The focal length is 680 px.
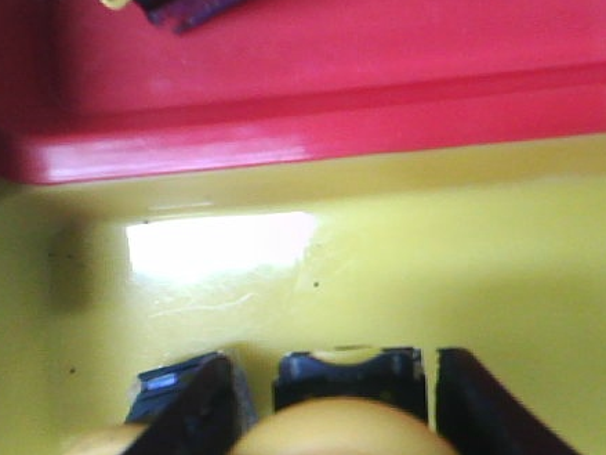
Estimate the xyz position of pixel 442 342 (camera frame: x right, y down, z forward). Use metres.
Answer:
(0.046, 0.038, 0.224)

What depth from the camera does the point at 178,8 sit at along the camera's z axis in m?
0.208

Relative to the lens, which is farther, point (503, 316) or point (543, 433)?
point (503, 316)

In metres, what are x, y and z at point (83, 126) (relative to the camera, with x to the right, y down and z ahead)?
(-0.068, -0.031, 0.214)

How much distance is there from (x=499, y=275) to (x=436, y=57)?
0.244ft

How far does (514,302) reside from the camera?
0.726 ft

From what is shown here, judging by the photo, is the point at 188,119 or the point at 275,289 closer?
the point at 188,119

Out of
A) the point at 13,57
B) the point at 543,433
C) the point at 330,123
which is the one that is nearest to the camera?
the point at 543,433

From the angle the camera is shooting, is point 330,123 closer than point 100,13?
Yes

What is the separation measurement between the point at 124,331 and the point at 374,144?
0.352ft

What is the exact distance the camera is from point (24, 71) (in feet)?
0.724

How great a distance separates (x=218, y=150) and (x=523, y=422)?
0.132 metres

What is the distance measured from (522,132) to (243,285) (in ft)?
0.335

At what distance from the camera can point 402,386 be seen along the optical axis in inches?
4.26

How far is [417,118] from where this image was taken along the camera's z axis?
19.3cm

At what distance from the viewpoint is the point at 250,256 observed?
229mm

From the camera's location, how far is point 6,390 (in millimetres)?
217

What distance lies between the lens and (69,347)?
235 millimetres

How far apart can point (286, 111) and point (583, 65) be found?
3.83 inches

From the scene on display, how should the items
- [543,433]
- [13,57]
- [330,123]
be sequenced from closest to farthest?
[543,433]
[330,123]
[13,57]

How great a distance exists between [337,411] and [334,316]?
0.441 feet

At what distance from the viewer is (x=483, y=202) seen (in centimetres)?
22.2

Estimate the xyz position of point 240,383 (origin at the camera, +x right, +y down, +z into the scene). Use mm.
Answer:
(-20, 49, 217)
